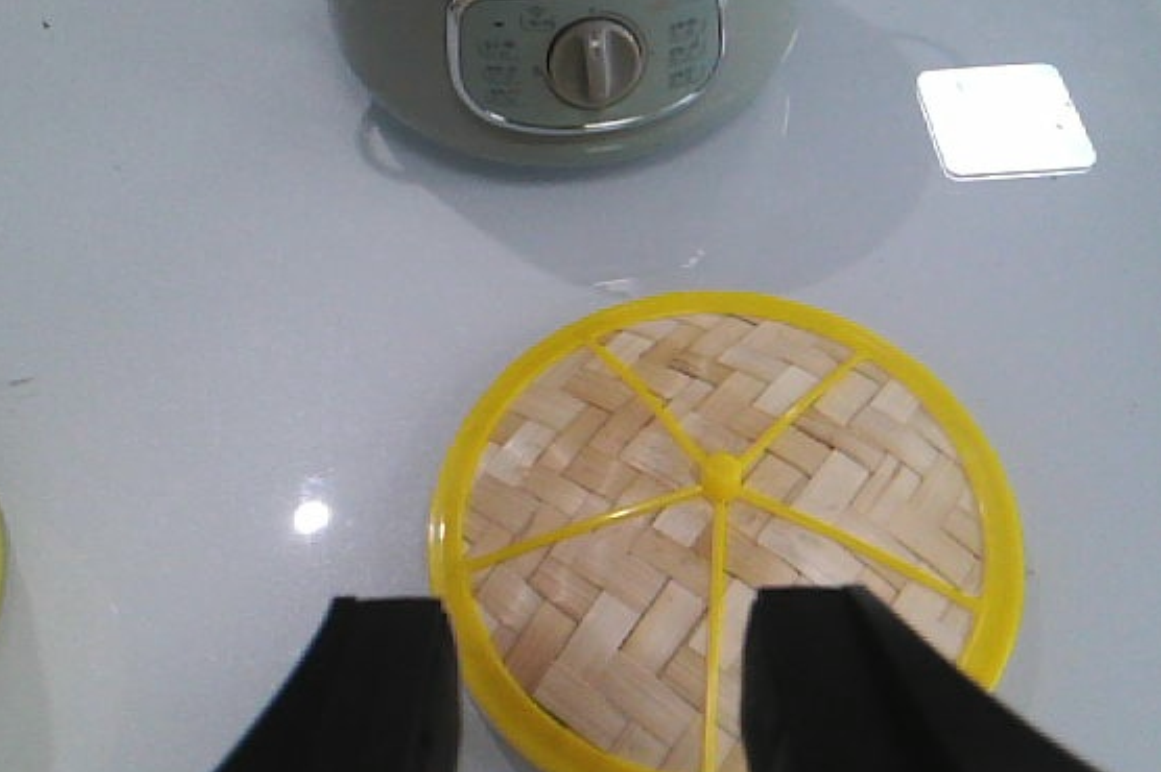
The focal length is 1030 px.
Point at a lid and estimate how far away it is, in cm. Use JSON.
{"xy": [688, 453], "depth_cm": 38.4}
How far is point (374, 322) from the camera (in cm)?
47.7
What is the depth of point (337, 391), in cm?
45.5
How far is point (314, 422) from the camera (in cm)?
44.6
